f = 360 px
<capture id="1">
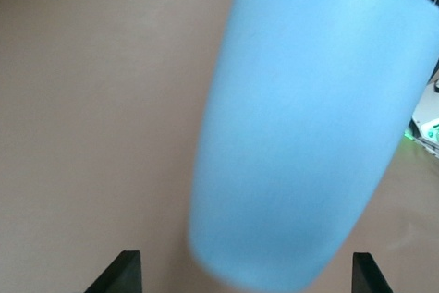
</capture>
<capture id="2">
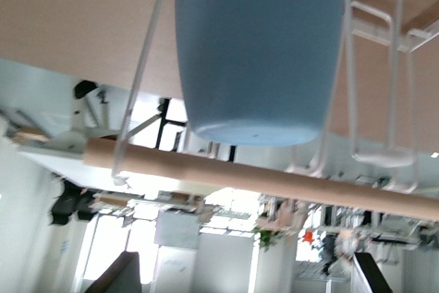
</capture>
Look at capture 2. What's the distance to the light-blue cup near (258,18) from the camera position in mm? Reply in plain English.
It's 132 mm away.
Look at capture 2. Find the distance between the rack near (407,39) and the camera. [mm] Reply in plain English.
About 335 mm from the camera.
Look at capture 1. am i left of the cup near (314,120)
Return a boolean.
true
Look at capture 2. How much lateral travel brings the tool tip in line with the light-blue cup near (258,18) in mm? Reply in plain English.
Roughly 6 mm right for the light-blue cup near (258,18).
